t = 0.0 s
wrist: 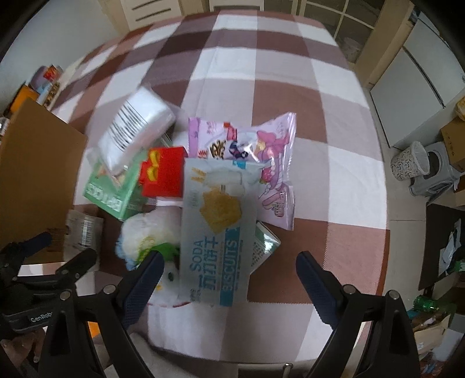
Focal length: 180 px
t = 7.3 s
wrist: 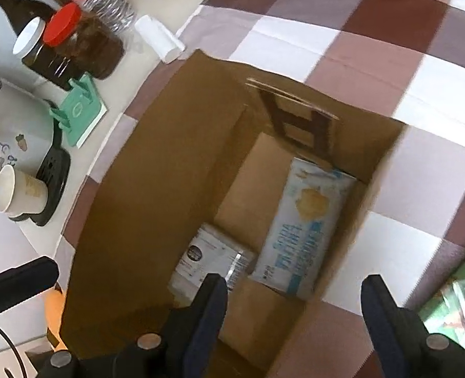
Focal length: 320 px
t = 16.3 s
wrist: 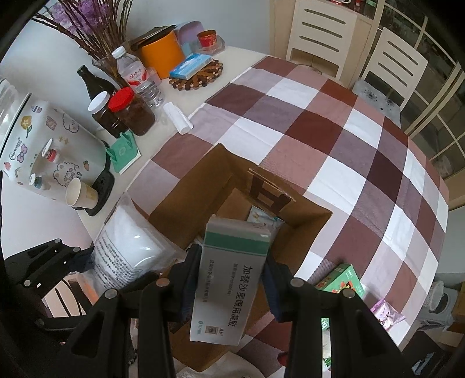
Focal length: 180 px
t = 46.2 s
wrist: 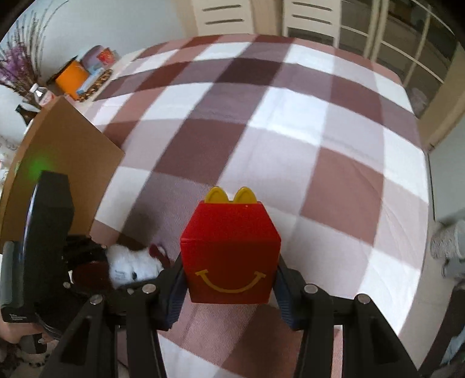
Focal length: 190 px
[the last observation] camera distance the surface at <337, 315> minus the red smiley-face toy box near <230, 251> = -0.029m
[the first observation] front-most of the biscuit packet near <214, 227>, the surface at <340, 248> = the biscuit packet near <214, 227>
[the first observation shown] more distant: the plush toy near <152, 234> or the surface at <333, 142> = the surface at <333, 142>
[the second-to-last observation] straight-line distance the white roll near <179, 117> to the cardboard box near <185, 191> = 0.281m
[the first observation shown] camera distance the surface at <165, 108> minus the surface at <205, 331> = -0.034m
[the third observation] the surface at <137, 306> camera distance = 0.064m
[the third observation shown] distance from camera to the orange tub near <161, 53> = 0.382m
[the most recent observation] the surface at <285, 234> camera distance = 0.194m
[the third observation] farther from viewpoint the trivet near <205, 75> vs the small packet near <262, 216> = the trivet
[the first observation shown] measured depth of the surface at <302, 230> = 0.186m
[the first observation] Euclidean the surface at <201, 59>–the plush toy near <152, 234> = 0.300m
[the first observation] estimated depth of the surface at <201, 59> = 0.241m
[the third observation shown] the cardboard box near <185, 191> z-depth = 0.203m
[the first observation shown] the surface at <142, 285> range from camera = 0.083m
